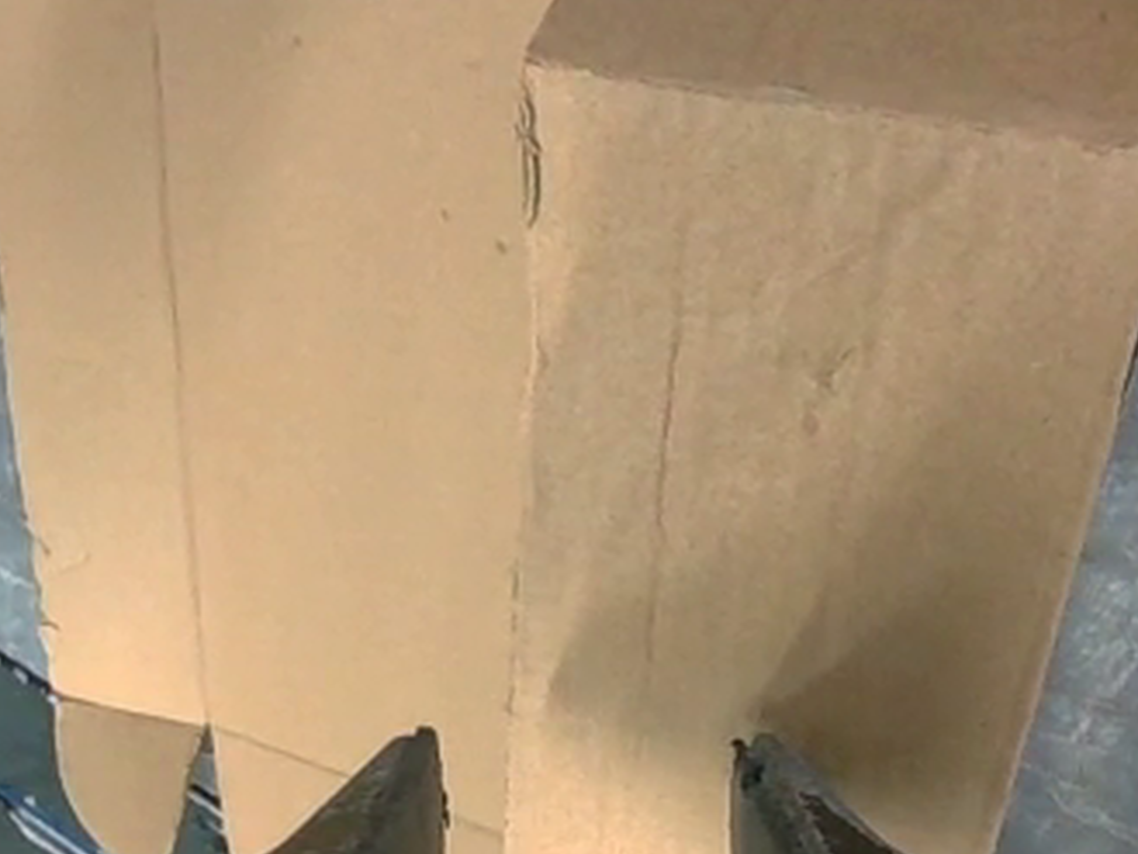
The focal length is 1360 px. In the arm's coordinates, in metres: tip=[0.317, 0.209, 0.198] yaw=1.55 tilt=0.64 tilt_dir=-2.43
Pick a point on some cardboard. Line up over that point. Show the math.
Cardboard: at (243, 8)
Going straight down, the gripper lands at: (628, 723)
Error right in the picture ~ -0.186 m
Error up in the picture ~ 0.075 m
Picture right, in the arm's axes = (cos(yaw), sin(yaw)) = (cos(1.55), sin(1.55)) = (0.021, 1.000)
Picture up, in the arm's axes = (-sin(yaw), cos(yaw)) = (-1.000, 0.021)
Move = error right * picture right + error up * picture up = -0.186 * (0.021, 1.000) + 0.075 * (-1.000, 0.021) = (-0.079, -0.184) m
Target = tip + move = (0.317, 0.209) + (-0.079, -0.184) = (0.238, 0.025) m
Distance to move = sqrt((-0.079)**2 + (-0.184)**2) = 0.200 m
Already lined up (within 0.02 m)? 0.200 >= 0.02, so no
